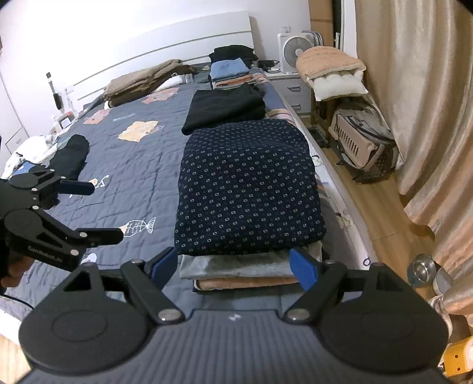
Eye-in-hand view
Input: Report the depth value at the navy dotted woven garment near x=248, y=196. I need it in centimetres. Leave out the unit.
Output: 30.0
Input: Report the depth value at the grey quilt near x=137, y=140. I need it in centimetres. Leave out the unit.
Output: 79.6
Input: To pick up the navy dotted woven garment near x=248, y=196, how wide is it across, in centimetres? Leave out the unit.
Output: 19.3
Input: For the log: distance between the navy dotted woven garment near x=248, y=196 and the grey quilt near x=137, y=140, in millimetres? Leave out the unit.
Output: 681
